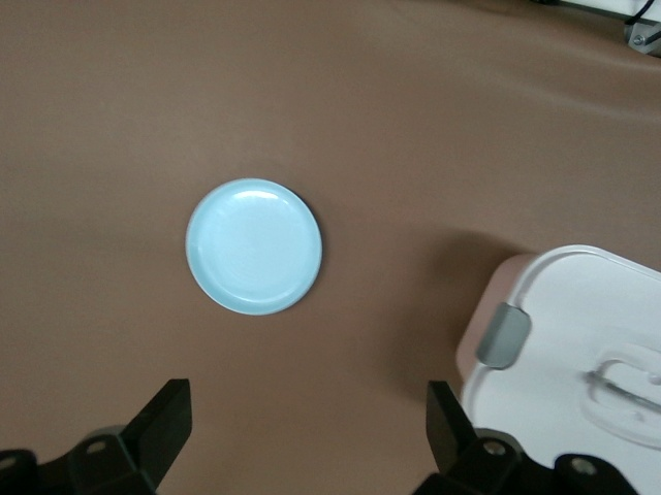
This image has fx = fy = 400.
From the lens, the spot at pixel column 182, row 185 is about 0.559 metres away.
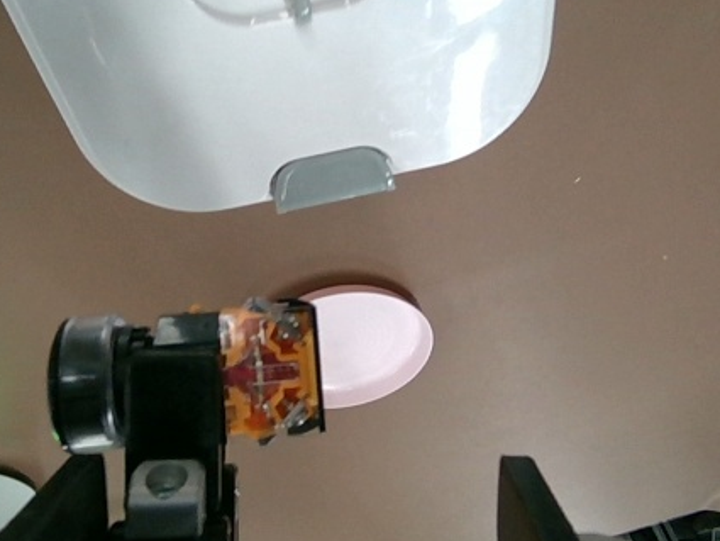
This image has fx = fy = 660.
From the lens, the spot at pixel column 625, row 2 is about 0.469 metres away.
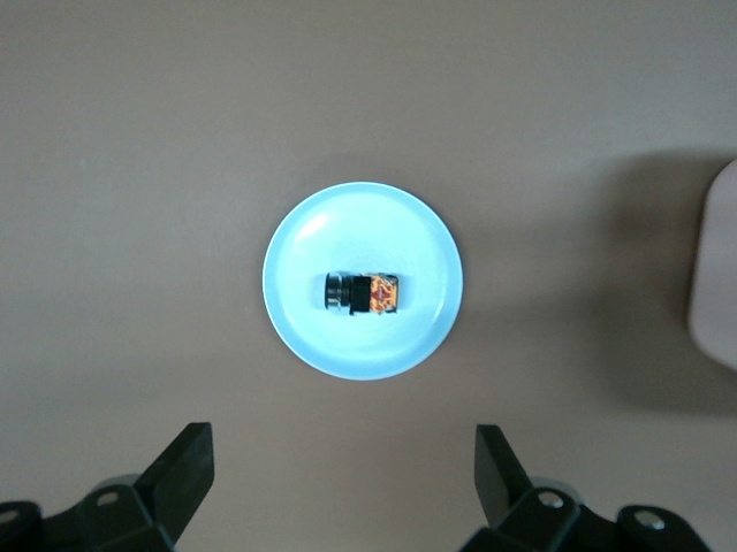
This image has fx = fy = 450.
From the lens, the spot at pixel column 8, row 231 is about 0.431 metres away.
